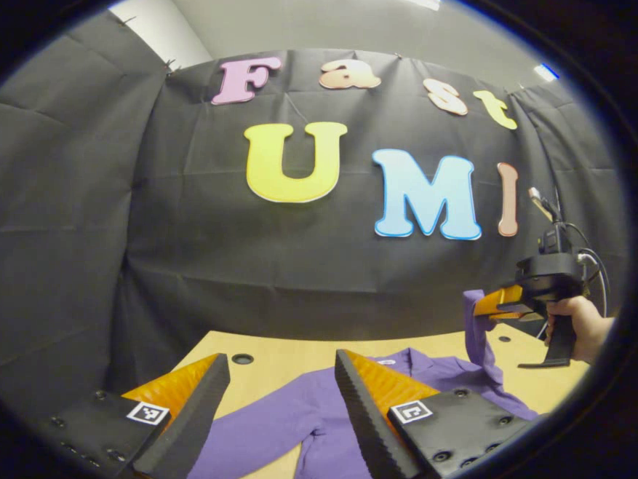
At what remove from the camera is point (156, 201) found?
0.755 m

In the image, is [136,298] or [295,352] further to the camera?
[136,298]

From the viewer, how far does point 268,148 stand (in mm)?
771

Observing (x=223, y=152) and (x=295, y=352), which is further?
(x=223, y=152)

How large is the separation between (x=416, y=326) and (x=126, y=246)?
1206mm

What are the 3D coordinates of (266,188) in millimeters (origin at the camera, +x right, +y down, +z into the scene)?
(-172, -195, 752)

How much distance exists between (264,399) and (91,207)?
92.0 centimetres

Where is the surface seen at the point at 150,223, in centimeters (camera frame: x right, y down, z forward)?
(-66.2, -8.3, 74.9)

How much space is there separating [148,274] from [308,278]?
643 millimetres

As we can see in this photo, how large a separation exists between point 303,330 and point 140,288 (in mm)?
698

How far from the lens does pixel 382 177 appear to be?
74.6 centimetres

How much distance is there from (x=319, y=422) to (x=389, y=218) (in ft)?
2.143

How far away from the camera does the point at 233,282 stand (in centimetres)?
73.2

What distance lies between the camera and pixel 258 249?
0.737 meters

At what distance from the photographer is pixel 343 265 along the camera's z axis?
72.6cm

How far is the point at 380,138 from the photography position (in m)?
0.758

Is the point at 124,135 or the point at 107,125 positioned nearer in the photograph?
the point at 107,125

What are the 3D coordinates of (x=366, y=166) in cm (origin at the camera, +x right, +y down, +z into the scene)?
(16.8, -28.1, 75.0)

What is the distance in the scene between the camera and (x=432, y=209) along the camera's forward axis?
28.27 inches

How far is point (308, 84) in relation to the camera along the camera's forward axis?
80.5cm

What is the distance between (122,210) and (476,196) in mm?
1432
